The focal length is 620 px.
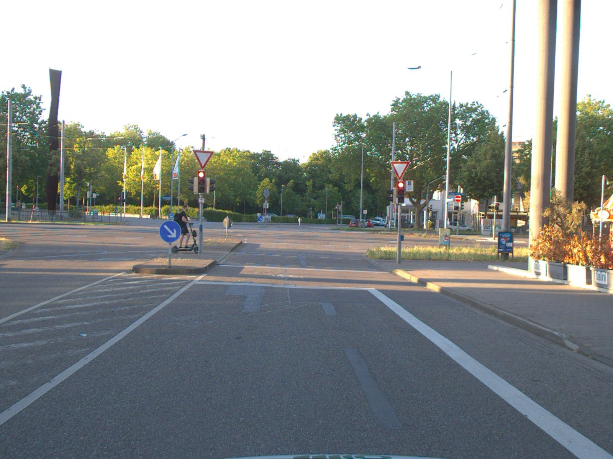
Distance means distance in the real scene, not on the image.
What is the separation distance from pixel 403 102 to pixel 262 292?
6495 cm

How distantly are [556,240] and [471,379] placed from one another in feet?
37.9

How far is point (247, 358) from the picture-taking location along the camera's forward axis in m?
7.02

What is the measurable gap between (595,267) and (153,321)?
10373mm

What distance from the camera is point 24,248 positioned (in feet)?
89.2

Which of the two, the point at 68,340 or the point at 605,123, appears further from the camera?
the point at 605,123

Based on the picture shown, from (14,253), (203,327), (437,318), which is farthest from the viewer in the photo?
(14,253)

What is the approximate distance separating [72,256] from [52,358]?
59.5 feet

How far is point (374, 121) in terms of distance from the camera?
3041 inches

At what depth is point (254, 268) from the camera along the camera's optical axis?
1996 cm

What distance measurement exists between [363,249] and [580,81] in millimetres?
15159

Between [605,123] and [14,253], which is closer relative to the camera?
[14,253]

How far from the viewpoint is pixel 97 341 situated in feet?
25.9

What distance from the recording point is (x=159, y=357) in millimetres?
7106

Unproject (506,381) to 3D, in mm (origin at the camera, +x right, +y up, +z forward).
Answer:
(2003, -1454, 6195)

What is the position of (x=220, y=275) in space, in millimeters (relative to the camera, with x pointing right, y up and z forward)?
(-2338, -1200, 16731)

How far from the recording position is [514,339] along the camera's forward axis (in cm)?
847

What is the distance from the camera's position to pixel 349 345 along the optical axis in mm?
7871

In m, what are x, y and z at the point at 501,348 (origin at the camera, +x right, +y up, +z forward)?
(2.48, -1.45, 7.88)

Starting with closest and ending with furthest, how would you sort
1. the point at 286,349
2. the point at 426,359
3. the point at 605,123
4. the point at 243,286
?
the point at 426,359, the point at 286,349, the point at 243,286, the point at 605,123

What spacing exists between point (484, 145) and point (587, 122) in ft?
56.6

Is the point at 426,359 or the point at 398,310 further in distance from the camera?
the point at 398,310

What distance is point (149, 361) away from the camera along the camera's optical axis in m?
6.86
